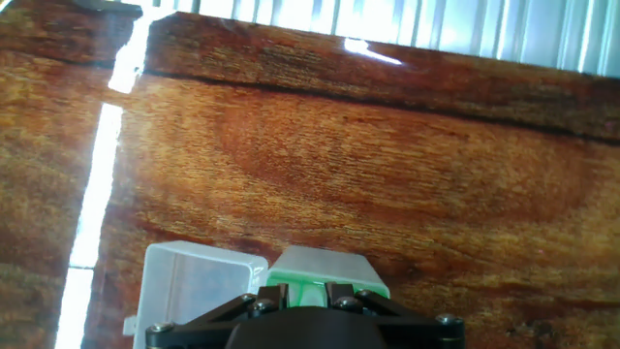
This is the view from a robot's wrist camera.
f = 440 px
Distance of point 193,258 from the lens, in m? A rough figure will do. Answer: Roughly 0.43 m
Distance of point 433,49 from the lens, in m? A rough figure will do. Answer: Roughly 0.42 m
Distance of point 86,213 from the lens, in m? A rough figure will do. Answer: Roughly 0.44 m
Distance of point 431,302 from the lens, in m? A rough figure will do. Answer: Roughly 0.42 m
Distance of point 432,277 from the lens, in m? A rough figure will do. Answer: Roughly 0.42 m
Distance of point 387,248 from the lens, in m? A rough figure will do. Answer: Roughly 0.43 m
